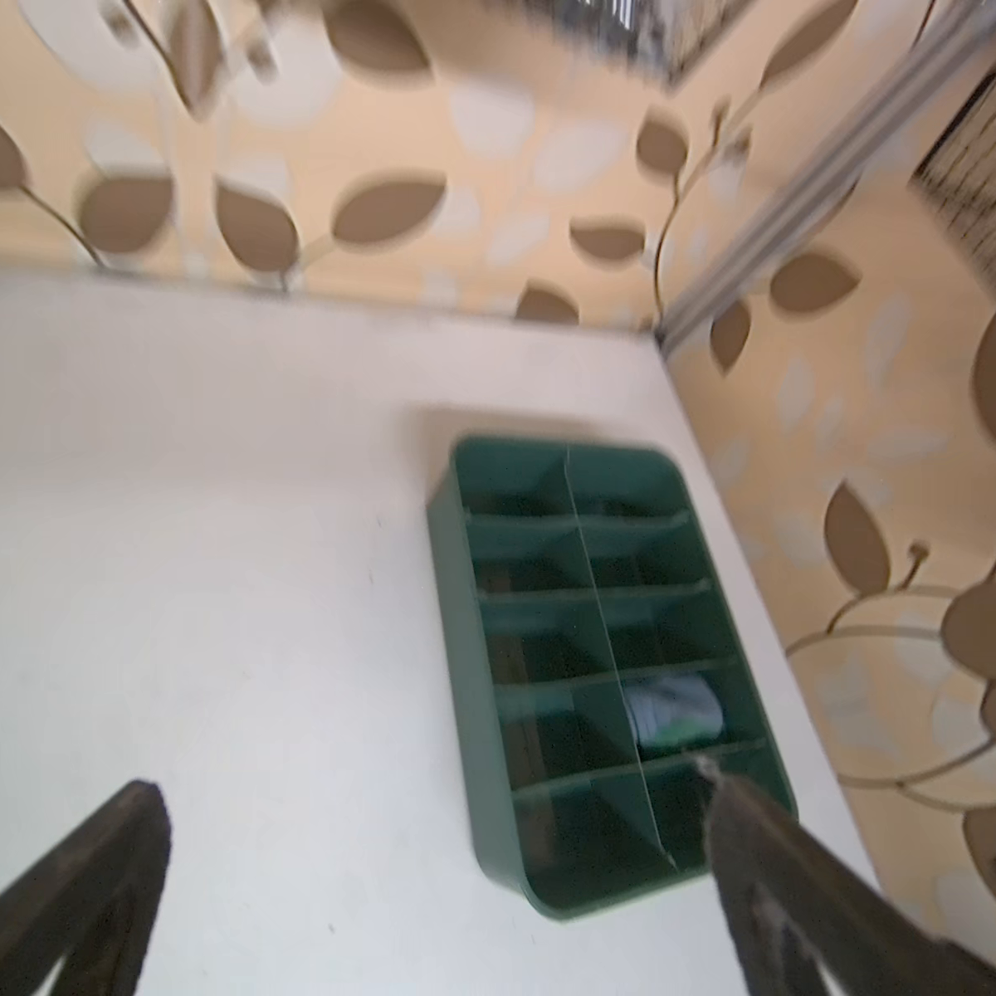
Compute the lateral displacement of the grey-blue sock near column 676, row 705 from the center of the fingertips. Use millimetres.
189 millimetres to the right
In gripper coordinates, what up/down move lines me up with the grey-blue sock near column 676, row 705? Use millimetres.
245 millimetres down
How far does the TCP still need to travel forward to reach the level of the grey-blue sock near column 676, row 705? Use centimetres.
25.8 centimetres
